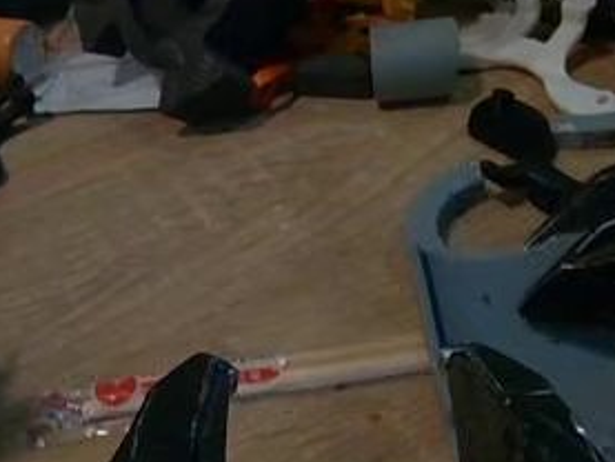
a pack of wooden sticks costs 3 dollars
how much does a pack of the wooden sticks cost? 3 dollars
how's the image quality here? it's fairly dim and a bit blurry.
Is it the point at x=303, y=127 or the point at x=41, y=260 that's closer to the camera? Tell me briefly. The point at x=41, y=260 is closer to the camera.
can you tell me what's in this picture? a wooden surface with a pair of wrapped chopsticks or a similar stick in a clear wrapper with red markings, a blue-grey plastic item with a curved handle on the right, and a clutter of dark, orange, white and grey objects along the back.
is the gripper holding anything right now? it doesn't seem to be gripping anything, as its black fingers are open above the surface.
